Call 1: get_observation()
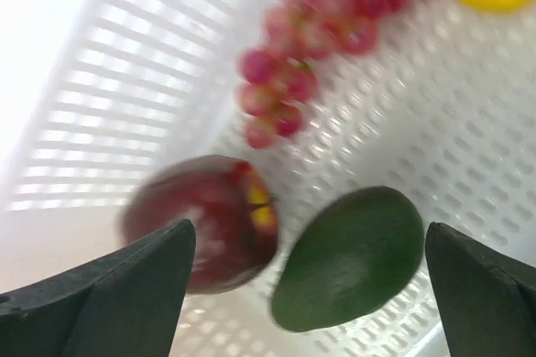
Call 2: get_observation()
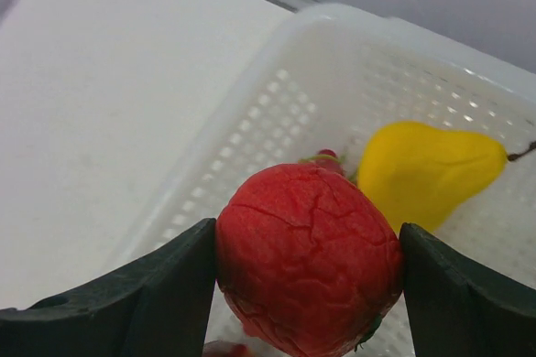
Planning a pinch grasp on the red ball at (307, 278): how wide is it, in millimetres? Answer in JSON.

{"answer_mm": 58}

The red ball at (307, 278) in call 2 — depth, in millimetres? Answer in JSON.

{"answer_mm": 115}

